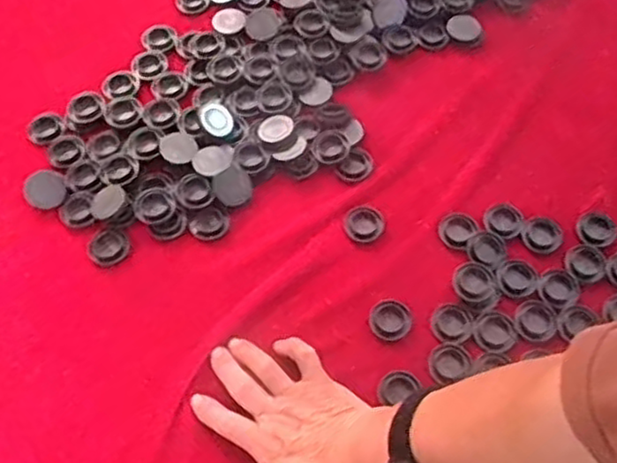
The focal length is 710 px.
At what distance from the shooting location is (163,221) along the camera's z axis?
1.991 ft

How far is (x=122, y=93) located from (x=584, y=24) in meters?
0.474

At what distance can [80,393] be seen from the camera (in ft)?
1.835

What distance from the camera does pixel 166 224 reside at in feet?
1.994

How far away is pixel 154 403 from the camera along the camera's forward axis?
547 millimetres

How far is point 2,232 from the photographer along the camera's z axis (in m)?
0.622

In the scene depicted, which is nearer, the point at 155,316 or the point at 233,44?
the point at 155,316

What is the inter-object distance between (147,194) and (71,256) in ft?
0.264

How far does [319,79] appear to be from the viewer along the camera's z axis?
0.675 meters

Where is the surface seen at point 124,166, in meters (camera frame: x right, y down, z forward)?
(-0.161, -0.057, 0.632)

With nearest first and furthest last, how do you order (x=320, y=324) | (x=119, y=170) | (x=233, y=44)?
(x=320, y=324) < (x=119, y=170) < (x=233, y=44)

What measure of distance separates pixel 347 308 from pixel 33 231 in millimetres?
276

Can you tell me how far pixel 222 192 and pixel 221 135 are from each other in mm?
68

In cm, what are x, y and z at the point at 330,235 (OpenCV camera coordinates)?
(1.9, 0.3, 60.0)

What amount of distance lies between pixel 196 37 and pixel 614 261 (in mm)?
444

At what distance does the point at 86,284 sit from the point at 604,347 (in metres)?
0.423

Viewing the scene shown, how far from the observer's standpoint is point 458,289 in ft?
1.858

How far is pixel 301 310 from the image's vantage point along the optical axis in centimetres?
57.6

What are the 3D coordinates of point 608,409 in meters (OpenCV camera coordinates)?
(0.135, 0.080, 0.308)

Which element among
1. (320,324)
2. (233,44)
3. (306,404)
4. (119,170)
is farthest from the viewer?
(233,44)

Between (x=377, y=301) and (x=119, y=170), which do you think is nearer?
(x=377, y=301)

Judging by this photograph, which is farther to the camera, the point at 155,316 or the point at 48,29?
the point at 48,29

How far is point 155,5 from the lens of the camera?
2.428ft
